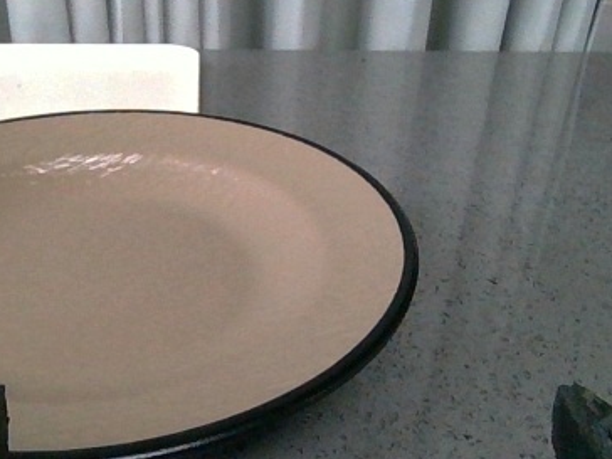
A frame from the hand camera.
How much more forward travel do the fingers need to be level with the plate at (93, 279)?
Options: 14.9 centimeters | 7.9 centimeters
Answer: 14.9 centimeters
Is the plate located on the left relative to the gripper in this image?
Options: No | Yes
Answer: Yes
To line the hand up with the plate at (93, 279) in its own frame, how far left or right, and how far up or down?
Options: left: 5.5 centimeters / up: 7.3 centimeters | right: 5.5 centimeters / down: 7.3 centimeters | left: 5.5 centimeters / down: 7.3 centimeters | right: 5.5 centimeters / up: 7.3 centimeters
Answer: left: 5.5 centimeters / down: 7.3 centimeters
